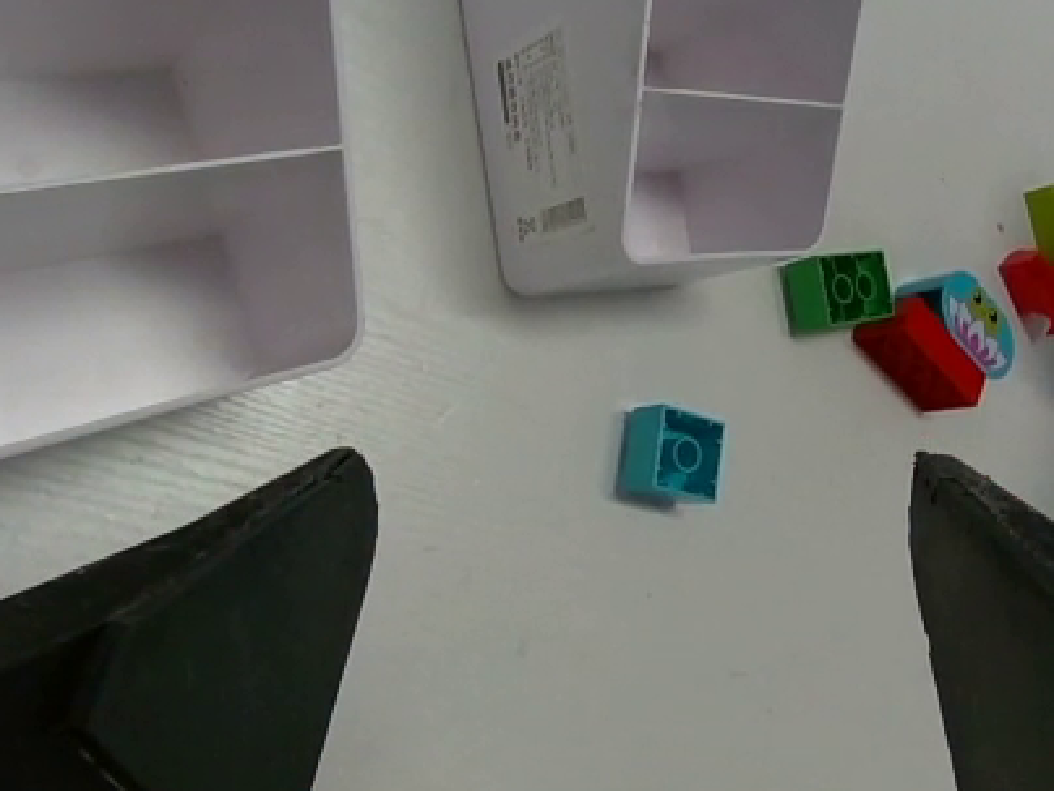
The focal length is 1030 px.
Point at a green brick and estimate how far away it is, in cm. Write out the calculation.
Pixel: (836, 291)
Edges: (831, 257), (843, 327)
Size in the image = sqrt((843 - 831)**2 + (327 - 257)**2) = 71 px
Actual size ~ 3.2 cm
Distance from the camera = focal length * actual size / size in the image = 1030 * 3.2 / 71 = 46.4 cm
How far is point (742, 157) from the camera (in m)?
0.393
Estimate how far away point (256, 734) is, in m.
0.109
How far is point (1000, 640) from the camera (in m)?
0.105
